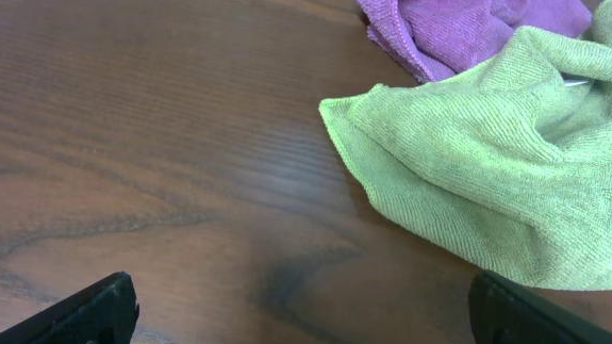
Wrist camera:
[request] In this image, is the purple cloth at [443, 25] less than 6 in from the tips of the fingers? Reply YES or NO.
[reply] NO
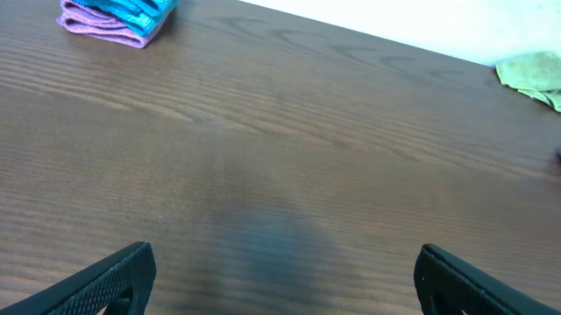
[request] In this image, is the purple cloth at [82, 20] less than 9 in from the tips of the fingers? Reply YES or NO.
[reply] NO
